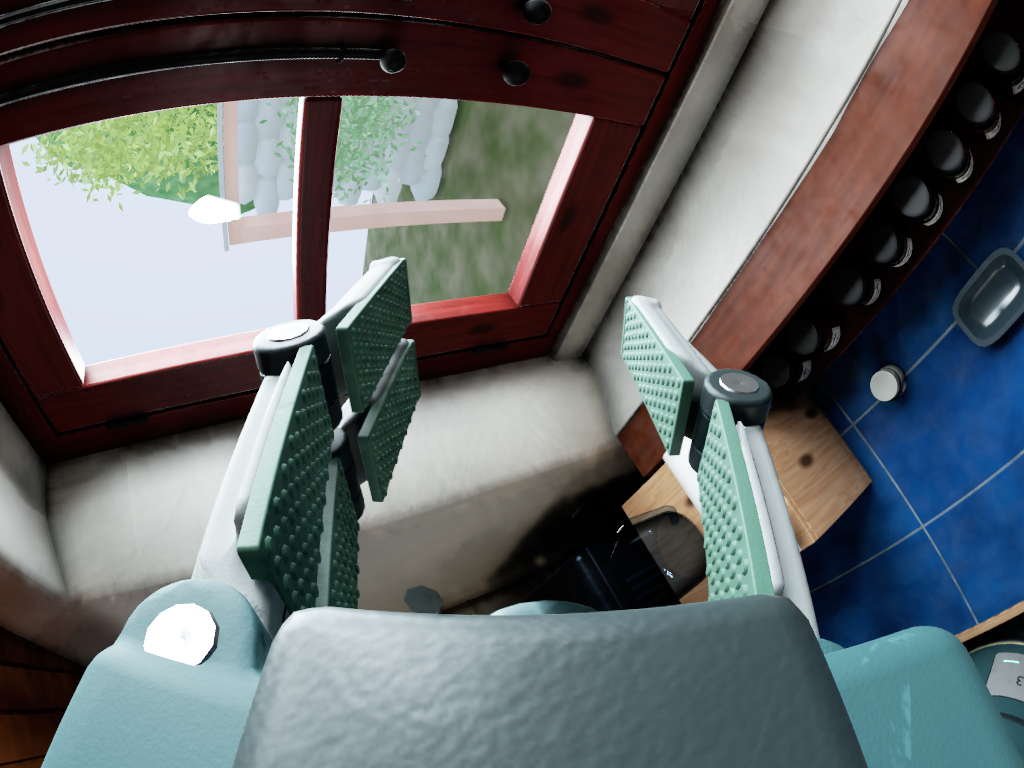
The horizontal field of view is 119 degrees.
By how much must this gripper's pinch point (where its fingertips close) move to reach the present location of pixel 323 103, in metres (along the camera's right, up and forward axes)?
(-0.169, 0.236, 0.191)

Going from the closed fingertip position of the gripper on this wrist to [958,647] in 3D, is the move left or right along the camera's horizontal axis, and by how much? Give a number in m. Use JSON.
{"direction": "right", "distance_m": 0.049}

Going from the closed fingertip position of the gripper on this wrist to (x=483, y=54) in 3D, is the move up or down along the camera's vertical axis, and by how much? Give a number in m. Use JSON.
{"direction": "up", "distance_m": 0.298}

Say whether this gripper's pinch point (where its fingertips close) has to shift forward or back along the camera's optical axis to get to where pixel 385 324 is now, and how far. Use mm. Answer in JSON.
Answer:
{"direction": "back", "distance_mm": 22}

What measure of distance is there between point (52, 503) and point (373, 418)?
0.66 metres

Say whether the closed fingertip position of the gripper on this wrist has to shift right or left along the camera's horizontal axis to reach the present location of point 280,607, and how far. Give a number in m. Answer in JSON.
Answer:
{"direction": "left", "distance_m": 0.036}

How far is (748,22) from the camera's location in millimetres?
444

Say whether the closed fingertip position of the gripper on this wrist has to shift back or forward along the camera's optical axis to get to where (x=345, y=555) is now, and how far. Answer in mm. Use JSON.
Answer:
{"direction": "back", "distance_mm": 62}

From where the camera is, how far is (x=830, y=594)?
2.490 feet

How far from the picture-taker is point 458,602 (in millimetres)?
1425

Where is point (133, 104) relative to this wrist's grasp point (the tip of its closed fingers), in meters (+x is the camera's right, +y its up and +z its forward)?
(-0.305, 0.212, 0.093)

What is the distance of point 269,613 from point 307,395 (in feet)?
0.17

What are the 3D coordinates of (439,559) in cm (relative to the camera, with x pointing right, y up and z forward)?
(-14.3, -34.6, 92.6)

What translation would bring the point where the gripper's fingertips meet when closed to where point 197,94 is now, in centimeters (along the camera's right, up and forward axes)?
(-25.7, 22.3, 12.0)

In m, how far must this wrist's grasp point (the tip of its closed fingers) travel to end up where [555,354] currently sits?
0.70

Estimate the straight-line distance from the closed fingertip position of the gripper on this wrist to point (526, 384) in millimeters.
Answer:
648

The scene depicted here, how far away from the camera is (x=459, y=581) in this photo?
1.17 metres

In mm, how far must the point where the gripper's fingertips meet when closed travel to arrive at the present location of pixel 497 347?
601

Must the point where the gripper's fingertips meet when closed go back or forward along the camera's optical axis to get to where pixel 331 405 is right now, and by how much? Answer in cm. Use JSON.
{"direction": "back", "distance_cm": 5.1}

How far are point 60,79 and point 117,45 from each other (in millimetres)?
51
